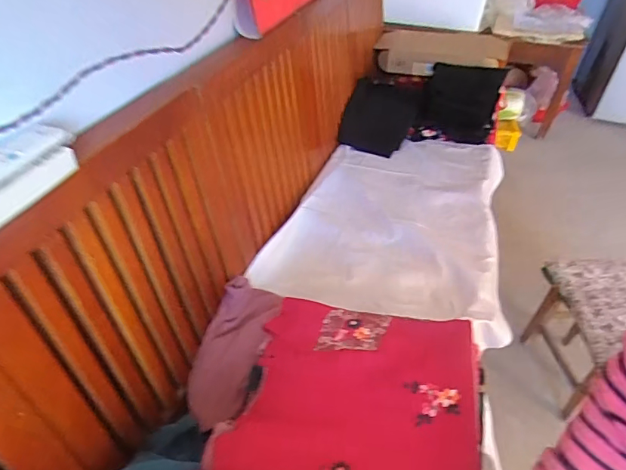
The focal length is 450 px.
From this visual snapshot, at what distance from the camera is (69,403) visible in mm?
555

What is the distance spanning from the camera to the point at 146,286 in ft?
2.26

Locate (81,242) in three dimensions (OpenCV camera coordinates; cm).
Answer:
(-29.5, 1.0, 55.7)

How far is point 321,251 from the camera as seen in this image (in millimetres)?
1061

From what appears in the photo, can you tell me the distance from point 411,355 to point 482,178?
86.1 centimetres

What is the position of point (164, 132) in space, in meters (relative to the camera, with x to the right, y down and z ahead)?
(-0.226, -0.156, 0.672)

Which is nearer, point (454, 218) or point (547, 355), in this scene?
point (454, 218)

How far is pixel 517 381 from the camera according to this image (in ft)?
4.18

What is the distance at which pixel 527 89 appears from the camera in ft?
7.61

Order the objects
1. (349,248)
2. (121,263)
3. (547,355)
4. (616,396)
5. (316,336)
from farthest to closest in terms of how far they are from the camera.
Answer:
(547,355)
(349,248)
(316,336)
(121,263)
(616,396)

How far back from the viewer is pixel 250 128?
954 millimetres

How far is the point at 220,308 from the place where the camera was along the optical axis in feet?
2.82

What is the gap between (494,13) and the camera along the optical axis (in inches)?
81.44

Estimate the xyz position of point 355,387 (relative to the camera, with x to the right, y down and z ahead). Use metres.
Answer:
(0.056, 0.203, 0.601)

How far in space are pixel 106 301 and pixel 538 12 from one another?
2211mm

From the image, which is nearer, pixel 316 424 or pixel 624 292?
pixel 316 424

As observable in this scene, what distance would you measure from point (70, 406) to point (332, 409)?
1.095ft

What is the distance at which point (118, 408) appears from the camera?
0.64m

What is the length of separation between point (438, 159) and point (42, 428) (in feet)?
4.05

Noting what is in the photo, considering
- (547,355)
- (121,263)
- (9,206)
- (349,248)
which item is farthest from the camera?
(547,355)

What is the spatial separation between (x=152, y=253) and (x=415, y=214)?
0.73 metres

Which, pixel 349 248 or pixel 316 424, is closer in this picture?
pixel 316 424

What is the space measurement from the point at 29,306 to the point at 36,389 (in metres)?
0.10
